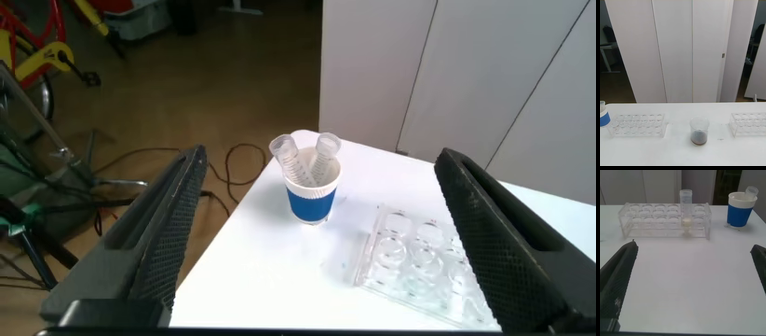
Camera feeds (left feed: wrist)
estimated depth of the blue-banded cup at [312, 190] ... 0.366m
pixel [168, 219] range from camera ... 0.085m
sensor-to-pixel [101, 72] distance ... 2.427m
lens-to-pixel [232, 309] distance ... 0.357m
